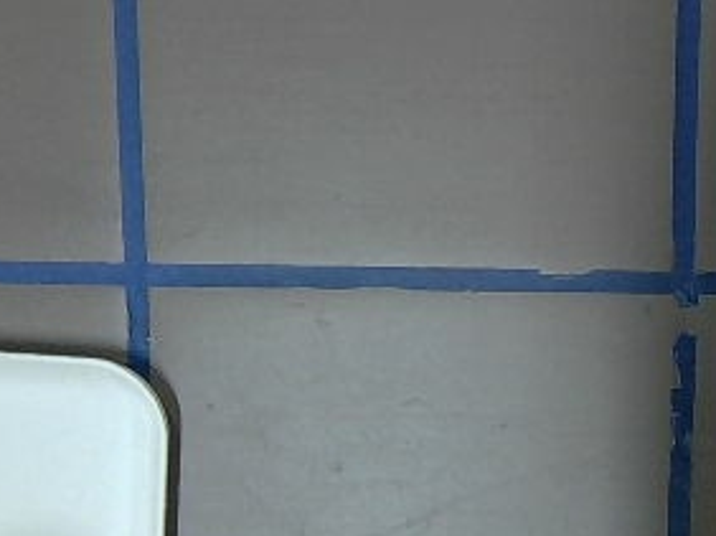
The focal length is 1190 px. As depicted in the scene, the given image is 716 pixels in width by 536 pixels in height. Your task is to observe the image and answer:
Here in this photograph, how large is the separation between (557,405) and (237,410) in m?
0.141

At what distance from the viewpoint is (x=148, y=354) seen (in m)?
0.542

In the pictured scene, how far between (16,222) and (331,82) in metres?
0.150

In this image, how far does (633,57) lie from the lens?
1.589 feet

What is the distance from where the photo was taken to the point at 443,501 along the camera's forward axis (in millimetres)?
530

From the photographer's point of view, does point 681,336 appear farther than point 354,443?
No

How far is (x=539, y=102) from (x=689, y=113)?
0.206 ft

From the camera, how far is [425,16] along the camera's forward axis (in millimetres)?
496

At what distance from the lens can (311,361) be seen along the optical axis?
1.739ft

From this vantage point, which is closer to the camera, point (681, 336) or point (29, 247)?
point (681, 336)

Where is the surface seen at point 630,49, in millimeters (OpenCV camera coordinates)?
(112, -91, 484)

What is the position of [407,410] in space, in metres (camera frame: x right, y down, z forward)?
(0.022, 0.063, 0.526)

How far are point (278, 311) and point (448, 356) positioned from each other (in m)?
0.076

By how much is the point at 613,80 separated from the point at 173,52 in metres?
0.184

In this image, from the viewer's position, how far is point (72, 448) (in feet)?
1.812

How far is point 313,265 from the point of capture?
1.715 ft

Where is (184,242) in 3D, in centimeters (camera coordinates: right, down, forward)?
(-7.4, -1.1, 53.1)

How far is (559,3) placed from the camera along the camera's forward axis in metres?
0.486

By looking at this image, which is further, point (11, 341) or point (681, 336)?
point (11, 341)

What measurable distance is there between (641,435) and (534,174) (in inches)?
4.89

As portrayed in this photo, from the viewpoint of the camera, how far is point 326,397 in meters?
0.531
